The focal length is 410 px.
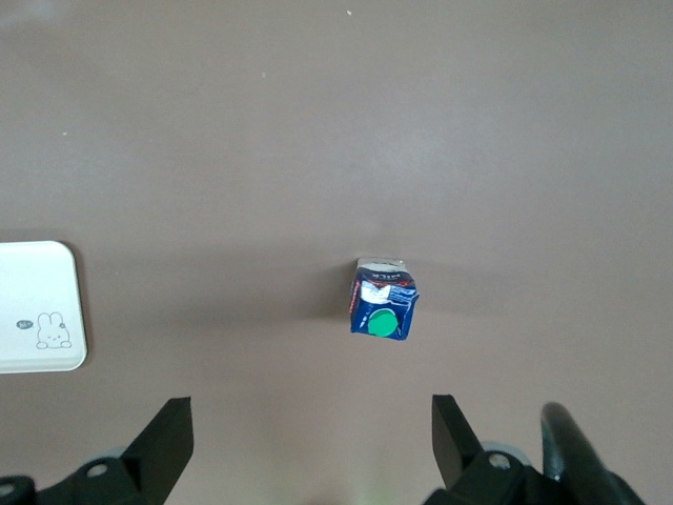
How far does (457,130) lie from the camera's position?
2.007 ft

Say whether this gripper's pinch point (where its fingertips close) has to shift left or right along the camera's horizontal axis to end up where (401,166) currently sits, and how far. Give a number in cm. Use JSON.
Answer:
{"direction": "right", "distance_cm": 10.5}

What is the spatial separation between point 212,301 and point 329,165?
0.288m

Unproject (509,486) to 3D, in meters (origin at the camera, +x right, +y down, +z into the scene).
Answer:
(0.040, 0.055, 0.096)

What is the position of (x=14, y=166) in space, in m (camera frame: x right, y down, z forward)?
(-0.510, -0.137, 0.632)

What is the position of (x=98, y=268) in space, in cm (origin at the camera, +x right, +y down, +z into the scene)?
(-39.1, 2.4, 65.6)

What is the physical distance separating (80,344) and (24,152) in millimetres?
318

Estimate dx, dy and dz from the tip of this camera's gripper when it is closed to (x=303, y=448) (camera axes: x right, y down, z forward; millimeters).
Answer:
(-51, 278, 539)

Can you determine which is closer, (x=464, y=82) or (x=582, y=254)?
(x=464, y=82)

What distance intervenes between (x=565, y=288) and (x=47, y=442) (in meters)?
0.919

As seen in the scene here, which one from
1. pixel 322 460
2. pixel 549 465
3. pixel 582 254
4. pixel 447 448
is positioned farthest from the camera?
pixel 322 460

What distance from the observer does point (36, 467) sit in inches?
28.26

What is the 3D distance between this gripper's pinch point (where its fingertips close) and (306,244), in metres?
0.488

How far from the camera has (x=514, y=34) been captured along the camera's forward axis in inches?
23.13

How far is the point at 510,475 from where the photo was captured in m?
0.099

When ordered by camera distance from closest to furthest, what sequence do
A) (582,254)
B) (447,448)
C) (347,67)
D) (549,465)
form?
(447,448)
(549,465)
(347,67)
(582,254)

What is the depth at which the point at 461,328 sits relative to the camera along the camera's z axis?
663mm

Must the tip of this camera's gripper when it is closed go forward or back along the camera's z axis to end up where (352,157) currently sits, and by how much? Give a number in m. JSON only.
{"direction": "forward", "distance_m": 0.457}

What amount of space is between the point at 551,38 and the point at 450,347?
1.613 ft

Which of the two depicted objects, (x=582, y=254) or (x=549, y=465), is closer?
(x=549, y=465)

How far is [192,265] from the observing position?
65.3 cm

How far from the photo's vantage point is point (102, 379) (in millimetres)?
688

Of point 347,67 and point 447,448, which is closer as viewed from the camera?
point 447,448

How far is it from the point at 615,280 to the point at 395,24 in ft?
1.716

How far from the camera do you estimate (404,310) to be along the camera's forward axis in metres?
0.439

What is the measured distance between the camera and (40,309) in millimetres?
660

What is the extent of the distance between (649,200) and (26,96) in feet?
3.178
